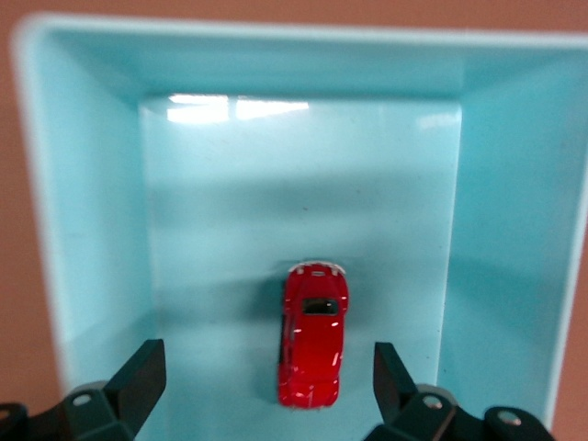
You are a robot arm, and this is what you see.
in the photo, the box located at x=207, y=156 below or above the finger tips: Above.
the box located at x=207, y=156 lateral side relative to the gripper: Left.
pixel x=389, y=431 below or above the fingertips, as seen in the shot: Below.
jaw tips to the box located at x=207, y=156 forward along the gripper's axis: 8.8 centimeters.
